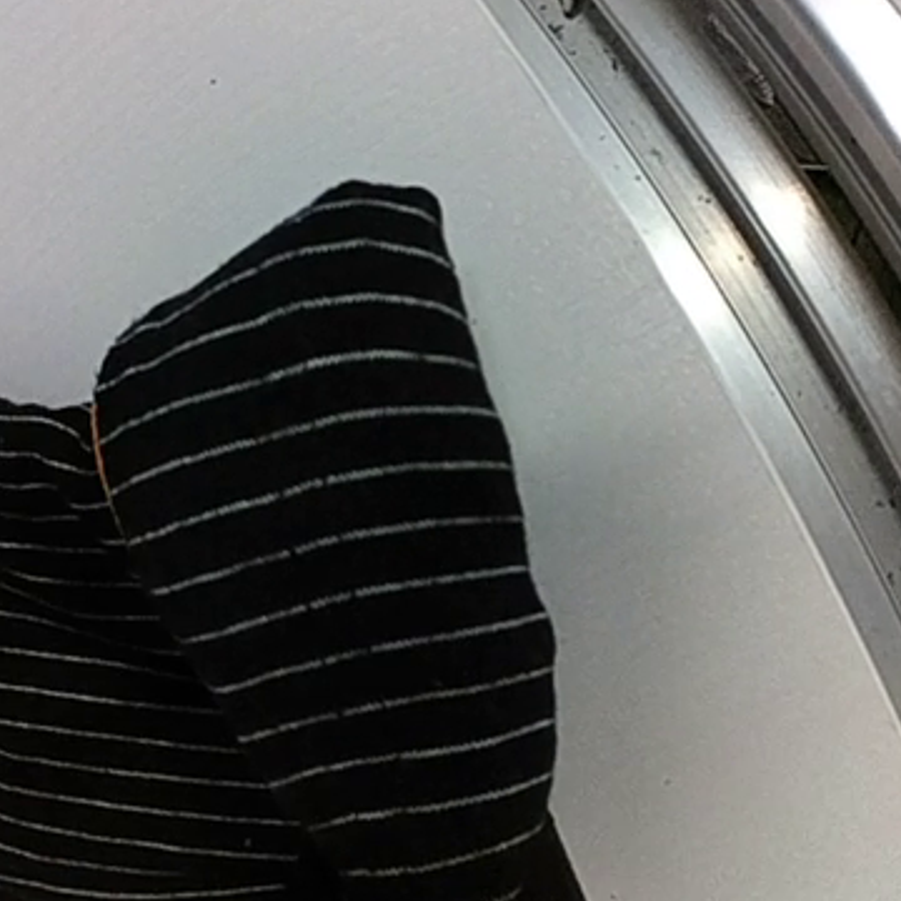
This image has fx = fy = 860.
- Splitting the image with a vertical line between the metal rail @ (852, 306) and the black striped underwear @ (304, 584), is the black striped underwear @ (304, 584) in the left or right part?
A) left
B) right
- A
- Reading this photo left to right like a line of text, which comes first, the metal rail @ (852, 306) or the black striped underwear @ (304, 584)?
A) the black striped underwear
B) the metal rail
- A
